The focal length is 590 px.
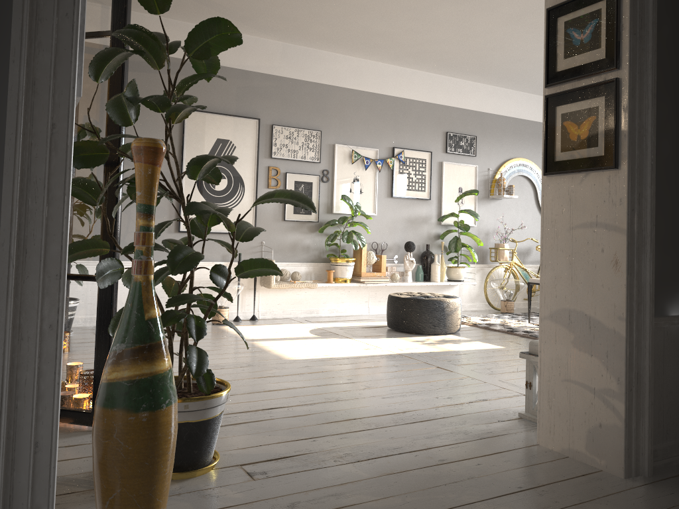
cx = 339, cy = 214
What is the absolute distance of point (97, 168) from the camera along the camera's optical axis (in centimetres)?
264

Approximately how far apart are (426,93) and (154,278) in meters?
5.70

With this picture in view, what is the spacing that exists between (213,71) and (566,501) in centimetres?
211

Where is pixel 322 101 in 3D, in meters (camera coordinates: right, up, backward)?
(-0.19, 1.28, -6.64)

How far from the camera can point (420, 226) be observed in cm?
727

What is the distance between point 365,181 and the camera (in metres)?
6.87

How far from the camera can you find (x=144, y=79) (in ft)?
18.7

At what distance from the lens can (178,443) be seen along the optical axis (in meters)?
2.07

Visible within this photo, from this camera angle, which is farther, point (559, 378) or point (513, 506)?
point (559, 378)

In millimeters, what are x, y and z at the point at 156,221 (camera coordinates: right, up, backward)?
(-1786, -71, -5715)

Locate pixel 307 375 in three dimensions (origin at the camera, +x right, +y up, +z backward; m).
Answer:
(-0.20, -1.02, -3.72)

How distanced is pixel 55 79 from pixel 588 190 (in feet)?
6.56

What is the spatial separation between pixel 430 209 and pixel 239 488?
18.5ft

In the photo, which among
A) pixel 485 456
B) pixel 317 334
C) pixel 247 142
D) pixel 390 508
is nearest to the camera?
pixel 390 508

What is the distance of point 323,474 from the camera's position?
2.16 metres

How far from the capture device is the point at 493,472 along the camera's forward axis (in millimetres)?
2238

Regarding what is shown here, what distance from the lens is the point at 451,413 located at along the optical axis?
2.98 metres

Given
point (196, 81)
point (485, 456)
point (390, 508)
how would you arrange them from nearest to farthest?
1. point (390, 508)
2. point (196, 81)
3. point (485, 456)

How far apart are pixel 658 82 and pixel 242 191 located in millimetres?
4380

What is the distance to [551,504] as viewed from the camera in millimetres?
1979

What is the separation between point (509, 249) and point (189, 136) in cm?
428

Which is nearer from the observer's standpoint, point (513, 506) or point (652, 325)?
point (513, 506)

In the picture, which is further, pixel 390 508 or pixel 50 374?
pixel 390 508
